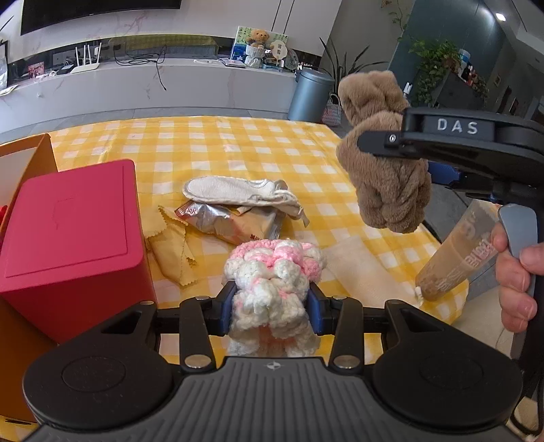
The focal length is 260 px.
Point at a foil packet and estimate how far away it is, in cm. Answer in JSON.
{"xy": [231, 224], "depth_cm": 27.2}
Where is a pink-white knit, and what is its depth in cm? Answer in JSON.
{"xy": [272, 273], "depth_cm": 12.8}
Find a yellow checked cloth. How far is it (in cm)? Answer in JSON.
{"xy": [170, 151], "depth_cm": 40.3}
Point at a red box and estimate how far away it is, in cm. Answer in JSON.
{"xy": [74, 260], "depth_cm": 10.8}
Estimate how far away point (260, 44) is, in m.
1.43
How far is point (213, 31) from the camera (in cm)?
131.5
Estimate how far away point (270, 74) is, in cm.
148.8
